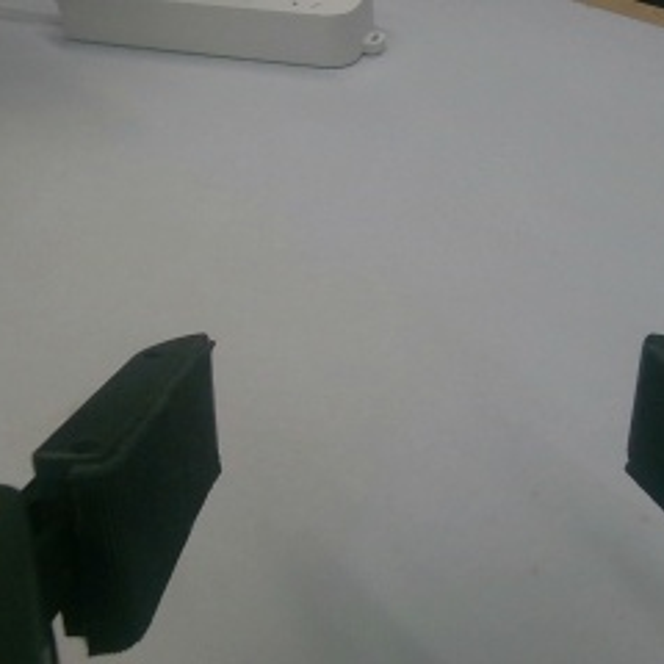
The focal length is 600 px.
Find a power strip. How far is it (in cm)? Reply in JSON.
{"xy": [319, 34], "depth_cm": 35.1}
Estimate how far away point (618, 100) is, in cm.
33.5
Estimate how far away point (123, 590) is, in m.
0.064
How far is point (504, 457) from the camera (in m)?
0.175
